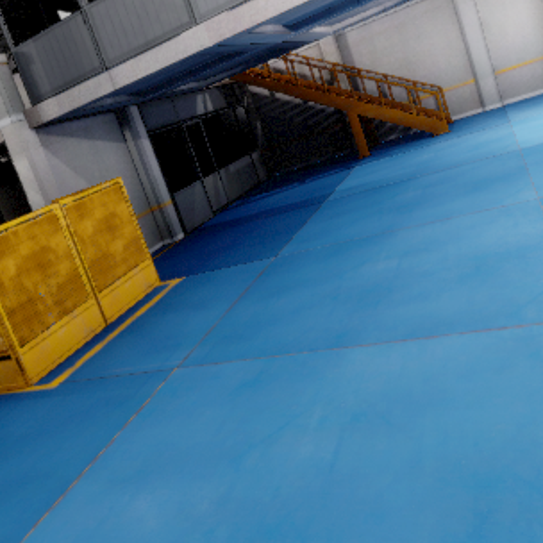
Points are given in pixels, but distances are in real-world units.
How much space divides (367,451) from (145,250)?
7565mm

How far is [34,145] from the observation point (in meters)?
11.1

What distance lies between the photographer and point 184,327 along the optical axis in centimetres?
808

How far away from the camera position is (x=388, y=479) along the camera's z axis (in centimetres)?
396

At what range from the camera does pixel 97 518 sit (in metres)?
4.34

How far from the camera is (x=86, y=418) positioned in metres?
6.12

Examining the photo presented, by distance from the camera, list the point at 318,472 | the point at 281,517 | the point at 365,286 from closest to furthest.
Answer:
1. the point at 281,517
2. the point at 318,472
3. the point at 365,286

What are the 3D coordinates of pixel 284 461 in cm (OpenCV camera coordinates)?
(5, 140, 442)

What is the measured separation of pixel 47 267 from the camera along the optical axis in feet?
27.6

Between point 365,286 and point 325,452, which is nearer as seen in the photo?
point 325,452

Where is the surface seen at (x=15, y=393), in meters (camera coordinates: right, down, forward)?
(-3.60, 1.71, 7.56)

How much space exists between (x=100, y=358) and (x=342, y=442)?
4.53m

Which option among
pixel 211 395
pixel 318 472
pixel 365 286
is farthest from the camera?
pixel 365 286

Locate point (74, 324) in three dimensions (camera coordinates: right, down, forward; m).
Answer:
(-3.17, 0.84, 8.72)

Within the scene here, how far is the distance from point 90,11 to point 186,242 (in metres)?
6.35

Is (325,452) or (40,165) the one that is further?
(40,165)

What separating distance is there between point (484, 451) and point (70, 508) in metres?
3.12

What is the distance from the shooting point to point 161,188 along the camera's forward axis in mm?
14992

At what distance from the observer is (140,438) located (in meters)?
5.36

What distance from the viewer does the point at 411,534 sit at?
3472mm

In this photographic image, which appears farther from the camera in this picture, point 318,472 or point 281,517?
point 318,472

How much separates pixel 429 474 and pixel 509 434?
0.60 m

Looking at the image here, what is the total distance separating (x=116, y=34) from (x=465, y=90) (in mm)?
13285
